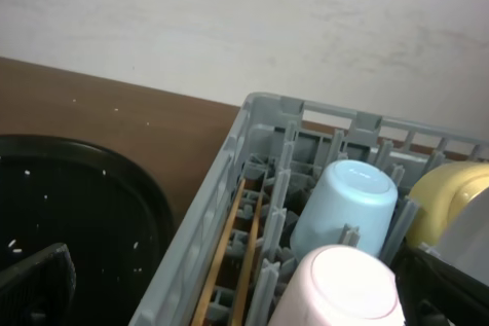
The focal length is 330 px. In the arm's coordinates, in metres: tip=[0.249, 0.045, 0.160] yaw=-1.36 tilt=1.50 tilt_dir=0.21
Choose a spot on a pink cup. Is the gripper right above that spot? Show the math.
Pink cup: pixel (341, 291)
Where the gripper would land: below the image
Offset right in the image ≈ 0.064 m
Offset up in the image ≈ 0.045 m
Image right, in the arm's axes = (cos(yaw), sin(yaw)) = (cos(-1.36), sin(-1.36)) = (0.209, -0.978)
Image up, in the arm's axes = (-sin(yaw), cos(yaw)) = (0.978, 0.209)
Move = offset right × image right + offset up × image up = 0.064 × (0.209, -0.978) + 0.045 × (0.978, 0.209) = (0.057, -0.053) m
Goal = tip + move = (0.249, 0.045) + (0.057, -0.053) = (0.306, -0.008) m
Distance to move = √(0.057² + (-0.053)²) = 0.078 m
Lined up (within 0.02 m)? 0.078 ≥ 0.02, so no
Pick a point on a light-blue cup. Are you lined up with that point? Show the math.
Light-blue cup: pixel (352, 198)
Where the gripper would land: below the image
Offset right in the image ≈ 0.096 m
Offset up in the image ≈ 0.127 m
Image right, in the arm's axes = (cos(yaw), sin(yaw)) = (cos(-1.36), sin(-1.36)) = (0.209, -0.978)
Image up, in the arm's axes = (-sin(yaw), cos(yaw)) = (0.978, 0.209)
Move = offset right × image right + offset up × image up = 0.096 × (0.209, -0.978) + 0.127 × (0.978, 0.209) = (0.144, -0.067) m
Goal = tip + move = (0.249, 0.045) + (0.144, -0.067) = (0.393, -0.022) m
Distance to move = √(0.144² + (-0.067)²) = 0.159 m
Lined up (within 0.02 m)? 0.159 ≥ 0.02, so no
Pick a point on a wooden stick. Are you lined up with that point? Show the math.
Wooden stick: pixel (207, 291)
Where the gripper would land: below the image
Offset right in the image ≈ -0.001 m
Offset up in the image ≈ 0.104 m
Image right, in the arm's axes = (cos(yaw), sin(yaw)) = (cos(-1.36), sin(-1.36)) = (0.209, -0.978)
Image up, in the arm's axes = (-sin(yaw), cos(yaw)) = (0.978, 0.209)
Move = offset right × image right + offset up × image up = -0.001 × (0.209, -0.978) + 0.104 × (0.978, 0.209) = (0.102, 0.023) m
Goal = tip + move = (0.249, 0.045) + (0.102, 0.023) = (0.351, 0.068) m
Distance to move = √(0.102² + 0.023²) = 0.105 m
Lined up (within 0.02 m)? 0.105 ≥ 0.02, so no
